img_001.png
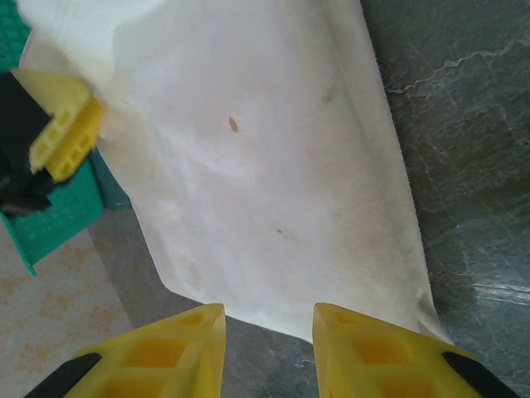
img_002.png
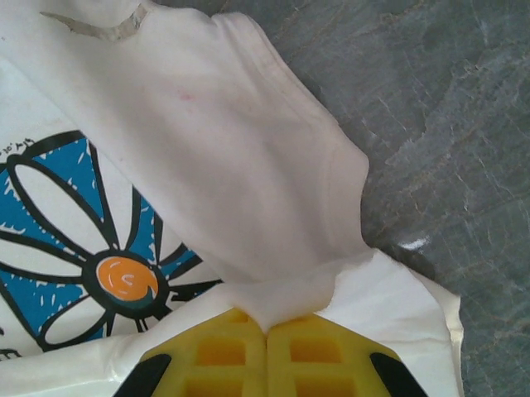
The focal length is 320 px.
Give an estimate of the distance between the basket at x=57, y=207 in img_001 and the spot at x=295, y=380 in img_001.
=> approx. 32.4 centimetres
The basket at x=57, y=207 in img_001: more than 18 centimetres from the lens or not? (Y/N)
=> Y
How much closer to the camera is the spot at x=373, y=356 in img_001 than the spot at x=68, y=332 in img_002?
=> 18.4 centimetres
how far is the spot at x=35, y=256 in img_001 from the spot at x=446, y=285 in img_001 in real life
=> approx. 41.2 centimetres
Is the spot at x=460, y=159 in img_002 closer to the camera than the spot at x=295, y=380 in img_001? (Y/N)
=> Y
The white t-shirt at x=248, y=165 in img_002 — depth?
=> approx. 19.0 centimetres
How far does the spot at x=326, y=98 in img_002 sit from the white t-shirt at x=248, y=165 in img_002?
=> approx. 6.1 centimetres
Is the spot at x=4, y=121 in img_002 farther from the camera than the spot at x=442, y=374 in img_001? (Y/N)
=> Y
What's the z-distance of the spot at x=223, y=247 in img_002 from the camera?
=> approx. 18.2 centimetres
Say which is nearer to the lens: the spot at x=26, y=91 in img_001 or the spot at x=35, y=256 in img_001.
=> the spot at x=26, y=91 in img_001
